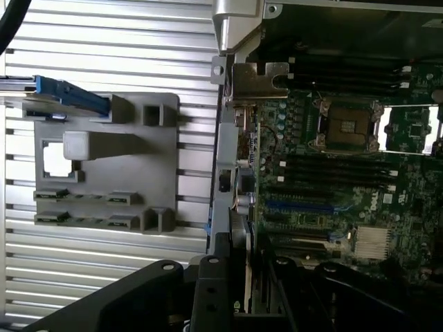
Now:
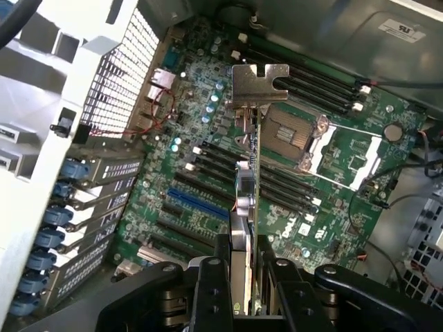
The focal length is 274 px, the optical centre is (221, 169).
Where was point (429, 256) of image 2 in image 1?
out of view
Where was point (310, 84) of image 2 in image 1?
[356, 78]
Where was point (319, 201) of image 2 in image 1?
[396, 172]
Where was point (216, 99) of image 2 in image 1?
[284, 117]
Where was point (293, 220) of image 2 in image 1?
[376, 194]
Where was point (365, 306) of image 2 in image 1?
on the gripper
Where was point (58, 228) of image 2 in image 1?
hidden
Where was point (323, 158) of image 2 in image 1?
[387, 135]
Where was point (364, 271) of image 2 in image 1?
out of view
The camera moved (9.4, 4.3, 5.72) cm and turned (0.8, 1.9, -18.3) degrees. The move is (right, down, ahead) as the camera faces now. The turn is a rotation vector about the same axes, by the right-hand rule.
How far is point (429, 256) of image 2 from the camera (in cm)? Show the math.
Match in image 1: out of view, so can't triangulate
Depth by eye ≈ 30.1 cm
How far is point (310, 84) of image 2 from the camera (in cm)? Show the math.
Match in image 1: (356, 78)
Lens distortion: small
Corrected for the turn = (356, 78) rotated by (-0.8, -1.9, 18.3) degrees = (365, 128)
Shift in x = 365 - 310 = 55 px
Pixels from centre = 365 - 221 = 144 px
Depth = (focal length × move right - pixels from centre × move ahead) / shift = (274 × 9.4 - 144 × 5.72) / 55 = (2575.6 - 823.68) / 55 = 1751.92 / 55 = 31.9 cm
